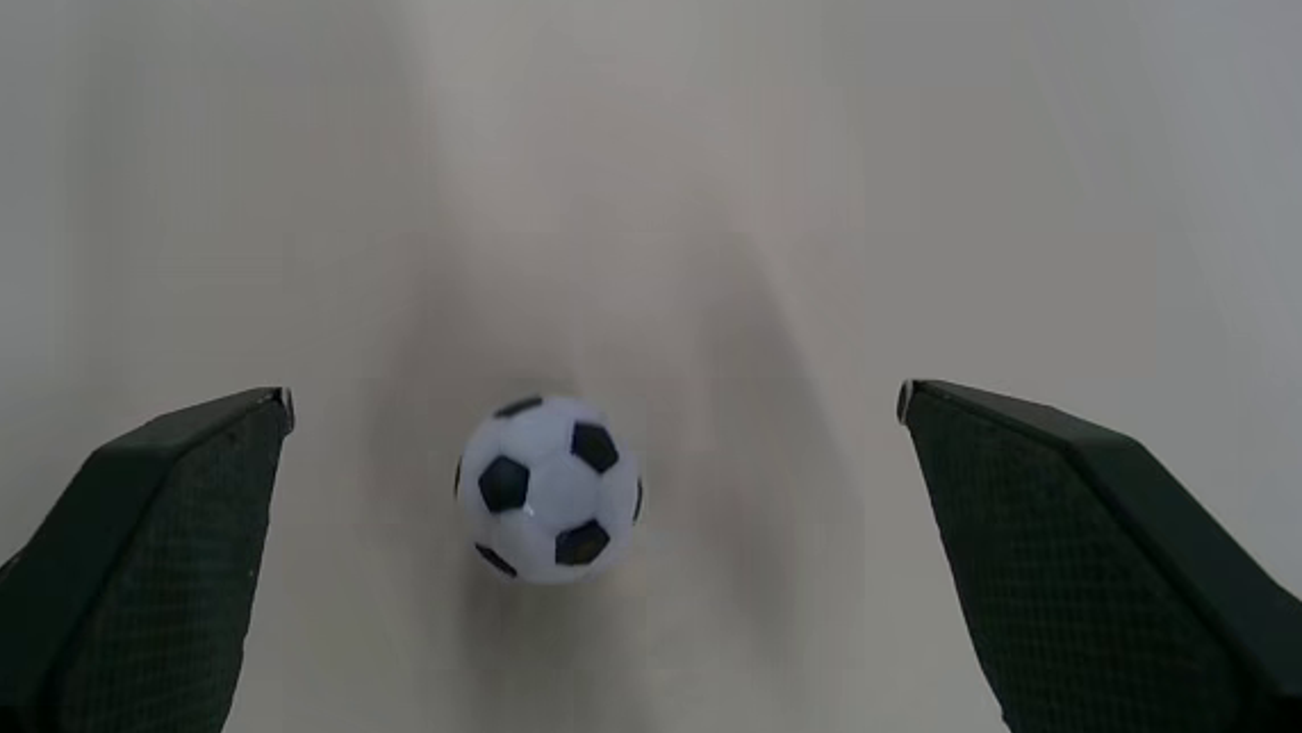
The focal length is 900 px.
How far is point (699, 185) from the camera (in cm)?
15.2
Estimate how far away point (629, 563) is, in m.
0.12
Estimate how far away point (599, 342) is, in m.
0.14
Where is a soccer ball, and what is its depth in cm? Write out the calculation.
Location: (547, 486)
Endpoints: (519, 398), (579, 578)
Span in the image = sqrt((579 - 519)^2 + (578 - 398)^2) = 190 px
Actual span ≈ 2.5 cm
Distance = focal length * actual span / span in the image = 900 * 2.5 / 190 = 11.8 cm
